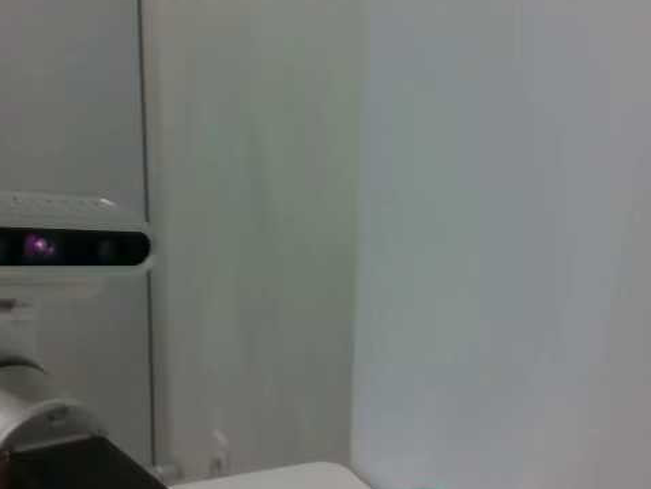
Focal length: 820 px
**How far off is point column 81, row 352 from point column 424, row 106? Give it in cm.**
Approx. 136.1 cm.

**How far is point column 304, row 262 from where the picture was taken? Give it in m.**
Approx. 1.274 m.

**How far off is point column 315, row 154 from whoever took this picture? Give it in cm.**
Approx. 122.2 cm.

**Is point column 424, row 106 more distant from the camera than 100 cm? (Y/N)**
N.

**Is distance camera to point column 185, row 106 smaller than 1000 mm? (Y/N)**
N.

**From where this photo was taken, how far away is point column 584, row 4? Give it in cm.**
Approx. 53.9 cm.

